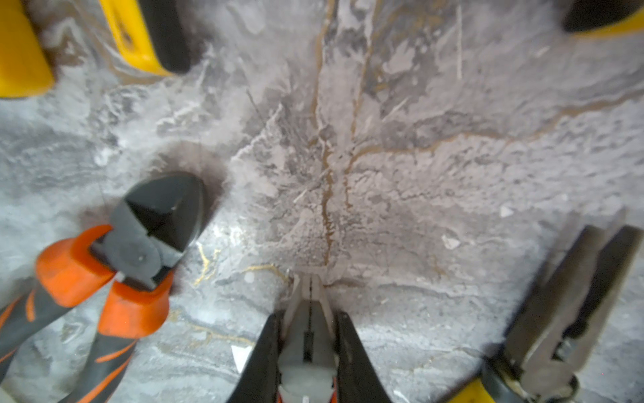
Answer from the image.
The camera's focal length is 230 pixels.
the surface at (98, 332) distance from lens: 82 millimeters.
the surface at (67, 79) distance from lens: 66 millimeters.
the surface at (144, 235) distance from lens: 69 millimeters.
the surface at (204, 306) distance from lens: 97 millimeters.
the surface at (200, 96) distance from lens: 67 millimeters.
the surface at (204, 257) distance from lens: 88 millimeters.
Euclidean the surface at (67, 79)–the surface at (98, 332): 80 millimeters.
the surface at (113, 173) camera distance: 76 millimeters.
